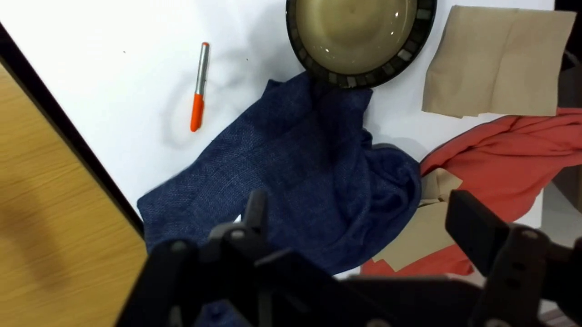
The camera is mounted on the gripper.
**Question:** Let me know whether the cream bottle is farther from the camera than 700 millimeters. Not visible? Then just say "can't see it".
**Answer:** can't see it

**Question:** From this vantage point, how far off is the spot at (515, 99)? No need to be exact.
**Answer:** 583 millimeters

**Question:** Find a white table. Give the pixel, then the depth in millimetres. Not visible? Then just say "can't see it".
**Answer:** (122, 105), 501 millimeters

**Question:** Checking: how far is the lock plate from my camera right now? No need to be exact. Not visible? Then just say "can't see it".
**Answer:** can't see it

